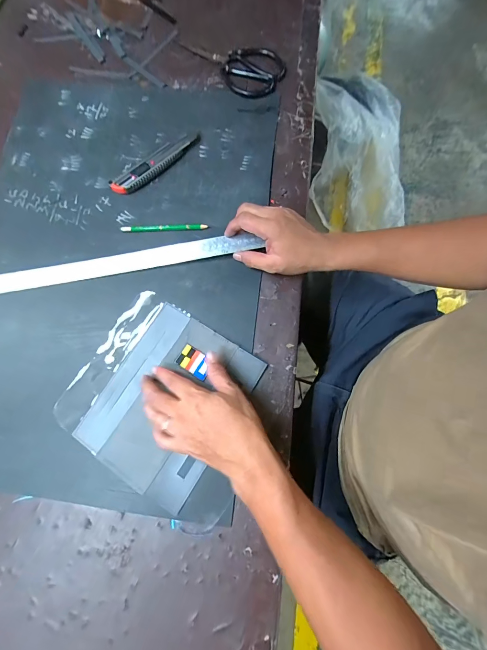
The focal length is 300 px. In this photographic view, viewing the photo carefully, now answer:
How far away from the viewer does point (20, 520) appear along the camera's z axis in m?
0.396

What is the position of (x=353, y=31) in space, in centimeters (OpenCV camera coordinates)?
(64.1, -171.0, 167.0)

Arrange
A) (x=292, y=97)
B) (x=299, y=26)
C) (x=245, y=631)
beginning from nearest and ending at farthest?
(x=245, y=631)
(x=292, y=97)
(x=299, y=26)

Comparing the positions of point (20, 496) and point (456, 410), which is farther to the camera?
point (20, 496)

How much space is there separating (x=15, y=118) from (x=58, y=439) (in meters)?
0.575

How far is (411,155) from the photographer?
1353mm

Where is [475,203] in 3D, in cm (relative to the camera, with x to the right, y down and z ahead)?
(108.1, -56.6, 136.6)

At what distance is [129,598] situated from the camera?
0.369 metres

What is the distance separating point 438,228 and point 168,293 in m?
0.377

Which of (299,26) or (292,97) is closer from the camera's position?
(292,97)

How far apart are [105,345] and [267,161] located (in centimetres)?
38.8

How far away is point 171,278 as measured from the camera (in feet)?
1.479

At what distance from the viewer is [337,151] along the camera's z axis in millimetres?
1192

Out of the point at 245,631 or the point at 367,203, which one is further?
the point at 367,203

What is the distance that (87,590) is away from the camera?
376 millimetres

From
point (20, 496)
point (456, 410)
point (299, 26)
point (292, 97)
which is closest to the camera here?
point (456, 410)

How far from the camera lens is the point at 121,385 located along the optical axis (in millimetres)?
421

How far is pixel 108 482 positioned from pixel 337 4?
6.850 ft

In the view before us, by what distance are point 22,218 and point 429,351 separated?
625 mm

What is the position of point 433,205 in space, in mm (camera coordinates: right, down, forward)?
(845, -536, 1309)

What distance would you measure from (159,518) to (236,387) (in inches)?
7.66

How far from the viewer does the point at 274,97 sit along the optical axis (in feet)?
1.689

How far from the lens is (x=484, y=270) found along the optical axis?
363 mm
